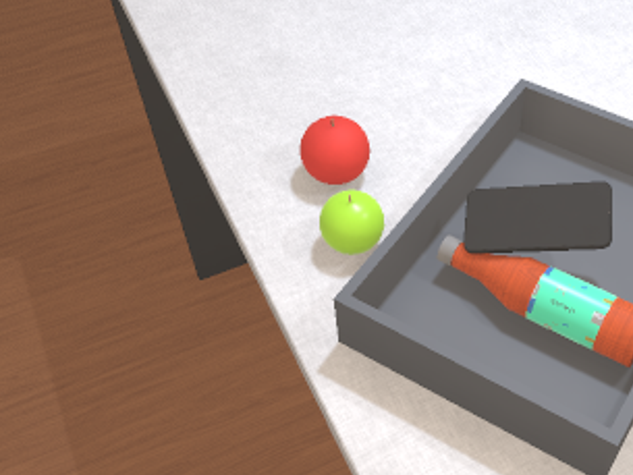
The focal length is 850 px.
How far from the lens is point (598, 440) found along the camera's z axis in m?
0.71

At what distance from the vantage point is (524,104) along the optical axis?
40.94 inches

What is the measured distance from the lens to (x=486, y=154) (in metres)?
1.00

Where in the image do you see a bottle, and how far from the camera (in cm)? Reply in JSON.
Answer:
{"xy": [557, 301], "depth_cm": 82.9}

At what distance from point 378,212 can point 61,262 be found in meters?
1.25

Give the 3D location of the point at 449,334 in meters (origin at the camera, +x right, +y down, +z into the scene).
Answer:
(0.139, 0.102, 0.880)

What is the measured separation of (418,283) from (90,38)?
6.231 ft

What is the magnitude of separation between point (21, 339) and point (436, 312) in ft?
4.02

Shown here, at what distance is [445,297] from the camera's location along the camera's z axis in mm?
912

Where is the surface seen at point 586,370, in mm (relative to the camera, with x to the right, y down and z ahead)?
(274, 135, 836)

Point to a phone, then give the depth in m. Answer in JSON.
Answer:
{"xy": [538, 218], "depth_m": 0.866}

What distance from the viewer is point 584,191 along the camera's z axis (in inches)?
33.74

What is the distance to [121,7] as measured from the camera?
1.41 metres

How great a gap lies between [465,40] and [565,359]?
55.0 centimetres

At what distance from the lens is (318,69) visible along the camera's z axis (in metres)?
1.19

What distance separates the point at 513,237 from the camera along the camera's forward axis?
0.87 m
